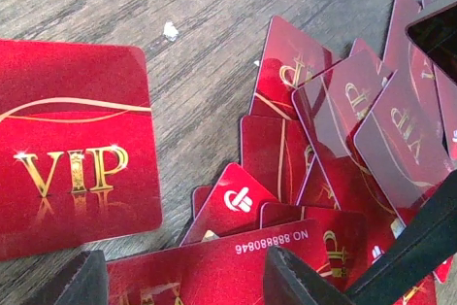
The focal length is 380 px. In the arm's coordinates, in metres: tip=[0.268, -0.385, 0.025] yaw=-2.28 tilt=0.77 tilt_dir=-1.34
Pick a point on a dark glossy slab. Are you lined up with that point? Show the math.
Dark glossy slab: at (456, 34)
Spot straight below the gripper: (162, 265)
Gap right in the picture: about 0.075 m
Gap up in the picture: about 0.066 m
Picture right, in the arm's axes = (cos(yaw), sin(yaw)) = (cos(-2.28), sin(-2.28)) = (-0.651, -0.759)
Picture up, in the arm's axes = (-sin(yaw), cos(yaw)) = (0.759, -0.651)
Move = gap right * picture right + gap up * picture up = 0.075 * (-0.651, -0.759) + 0.066 * (0.759, -0.651) = (0.001, -0.100) m
Target = tip + move = (0.268, -0.385) + (0.001, -0.100) = (0.269, -0.485) m
Distance to move = sqrt(0.001^2 + (-0.100)^2) = 0.100 m
Lined up (within 0.02 m)? 0.100 >= 0.02, so no
